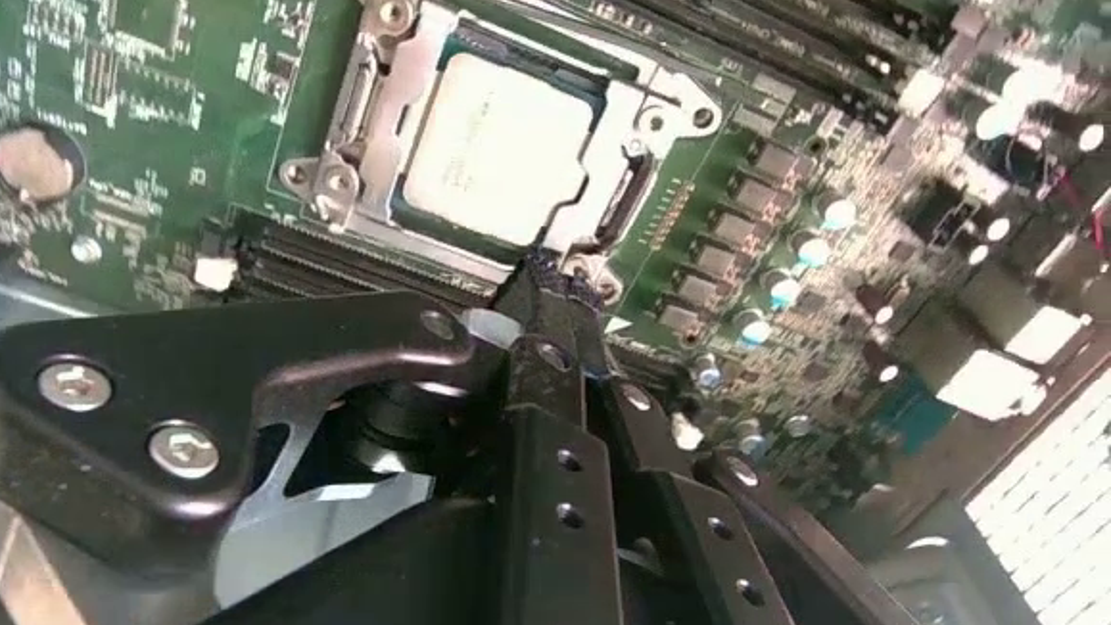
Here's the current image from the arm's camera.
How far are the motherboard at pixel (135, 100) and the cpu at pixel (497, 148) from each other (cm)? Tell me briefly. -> 9.6 cm
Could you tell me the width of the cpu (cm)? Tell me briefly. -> roughly 4.2 cm
